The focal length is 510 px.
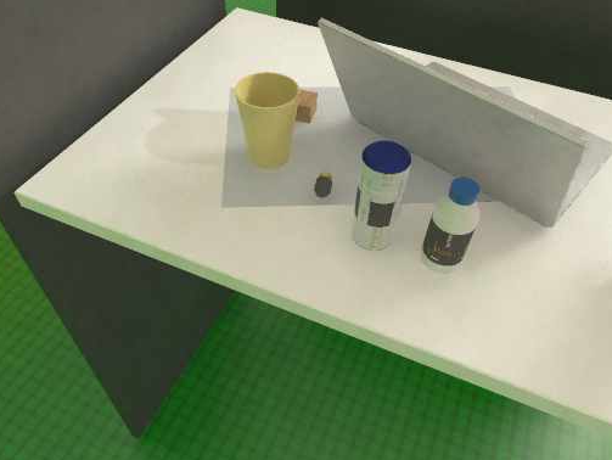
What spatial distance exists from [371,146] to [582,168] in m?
0.366

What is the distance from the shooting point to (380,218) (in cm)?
58.2

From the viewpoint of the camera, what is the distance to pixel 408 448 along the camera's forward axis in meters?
1.366

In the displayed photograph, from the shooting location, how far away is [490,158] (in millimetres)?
609

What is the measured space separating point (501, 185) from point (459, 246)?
0.437 ft

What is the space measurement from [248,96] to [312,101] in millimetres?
124

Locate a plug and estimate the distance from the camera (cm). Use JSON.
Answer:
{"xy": [323, 184], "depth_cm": 67.4}

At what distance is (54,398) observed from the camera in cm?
143.9

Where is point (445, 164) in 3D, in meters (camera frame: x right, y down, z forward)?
(0.197, -0.091, 0.712)

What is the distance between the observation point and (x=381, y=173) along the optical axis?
0.532 metres

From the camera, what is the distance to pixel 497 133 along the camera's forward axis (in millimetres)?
551

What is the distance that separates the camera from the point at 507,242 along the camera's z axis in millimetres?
644

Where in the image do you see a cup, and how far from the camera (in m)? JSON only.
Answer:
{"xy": [268, 122], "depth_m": 0.652}

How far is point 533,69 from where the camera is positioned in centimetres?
108.3

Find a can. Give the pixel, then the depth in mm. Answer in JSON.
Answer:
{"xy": [380, 194], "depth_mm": 554}

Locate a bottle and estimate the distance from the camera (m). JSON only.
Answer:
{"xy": [452, 226], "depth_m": 0.549}

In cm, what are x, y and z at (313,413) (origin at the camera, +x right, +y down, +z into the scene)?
(2.4, 50.6, 142.5)

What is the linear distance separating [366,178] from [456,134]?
0.482ft
